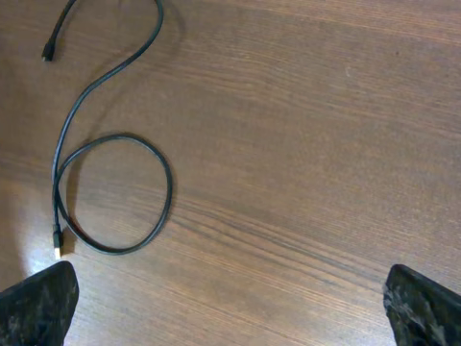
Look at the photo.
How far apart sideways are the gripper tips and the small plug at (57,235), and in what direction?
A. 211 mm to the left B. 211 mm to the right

A

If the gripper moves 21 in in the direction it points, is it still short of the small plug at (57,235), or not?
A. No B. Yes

A

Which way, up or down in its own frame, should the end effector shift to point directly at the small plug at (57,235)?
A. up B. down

B

